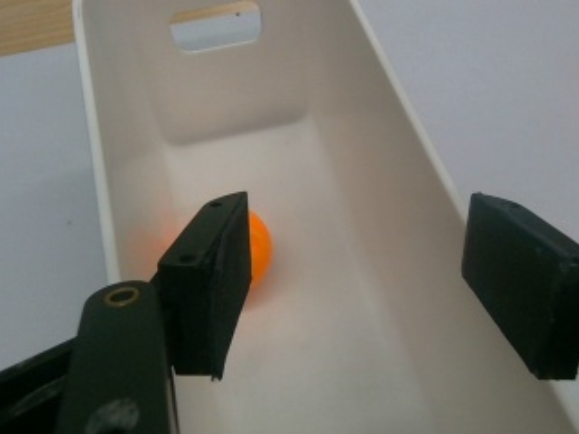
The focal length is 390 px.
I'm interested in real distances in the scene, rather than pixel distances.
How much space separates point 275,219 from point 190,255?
0.452 ft

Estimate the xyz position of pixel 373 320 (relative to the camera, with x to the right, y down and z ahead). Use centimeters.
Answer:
(4.0, 5.0, 18.4)

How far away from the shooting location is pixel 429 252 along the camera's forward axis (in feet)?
0.429

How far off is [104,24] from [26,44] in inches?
7.39

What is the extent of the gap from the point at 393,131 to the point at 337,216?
8.2 cm

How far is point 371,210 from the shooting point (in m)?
0.179

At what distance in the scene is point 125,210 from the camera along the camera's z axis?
0.125 meters

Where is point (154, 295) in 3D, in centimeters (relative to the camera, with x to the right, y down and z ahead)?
(-2.3, 1.4, 7.0)

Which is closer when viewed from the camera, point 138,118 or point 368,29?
point 368,29

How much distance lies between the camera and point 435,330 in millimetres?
145

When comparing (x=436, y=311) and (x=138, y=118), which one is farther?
(x=138, y=118)

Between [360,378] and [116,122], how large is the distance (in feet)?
0.482

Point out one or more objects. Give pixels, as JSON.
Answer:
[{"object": "white bin", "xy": [129, 181]}, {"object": "ball", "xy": [257, 250]}]

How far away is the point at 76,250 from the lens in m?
0.211

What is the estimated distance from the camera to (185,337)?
7.4 cm

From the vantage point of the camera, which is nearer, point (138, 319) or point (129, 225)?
point (138, 319)

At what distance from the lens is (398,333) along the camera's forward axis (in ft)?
0.589

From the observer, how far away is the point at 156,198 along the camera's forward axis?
191mm
